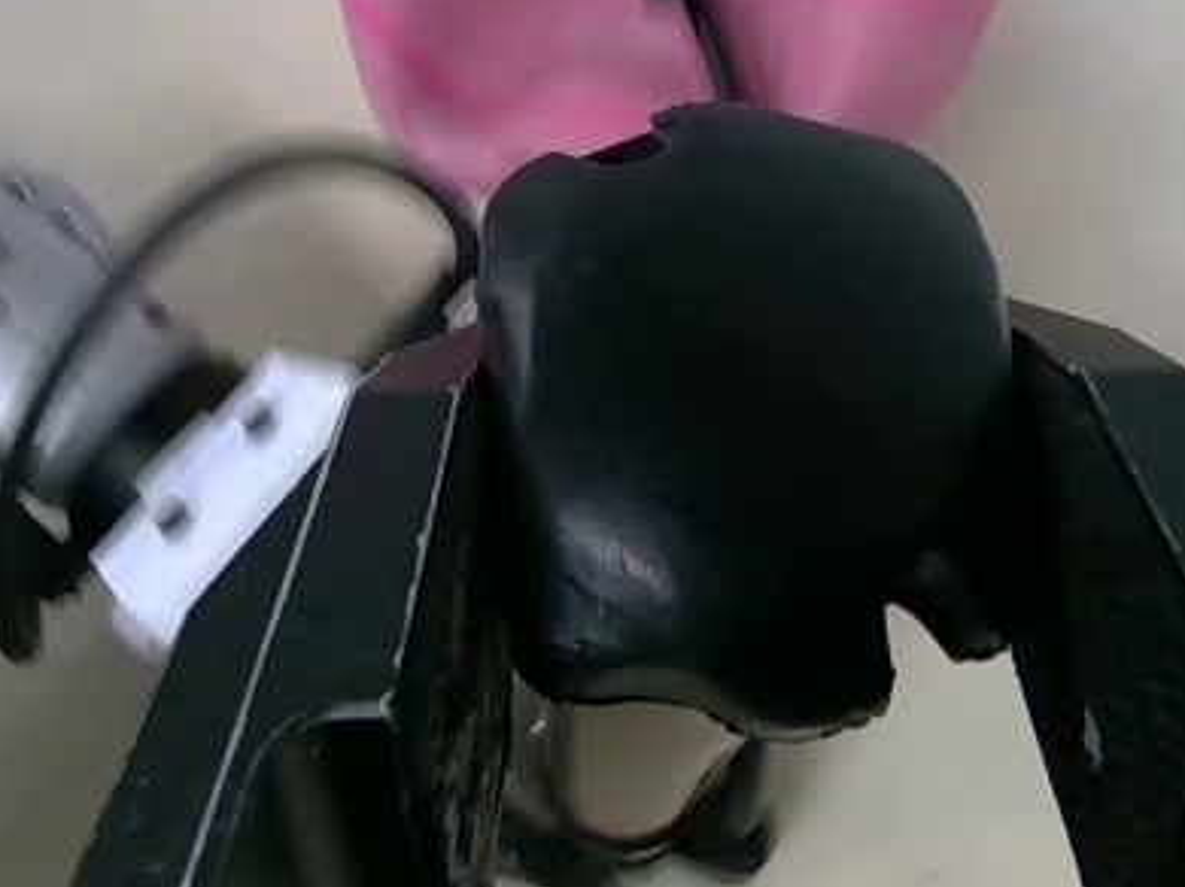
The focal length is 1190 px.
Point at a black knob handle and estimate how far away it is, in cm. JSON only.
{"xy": [730, 429], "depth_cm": 7.4}
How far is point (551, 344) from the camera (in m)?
0.08
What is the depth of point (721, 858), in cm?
24.9
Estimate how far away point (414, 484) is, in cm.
6.8
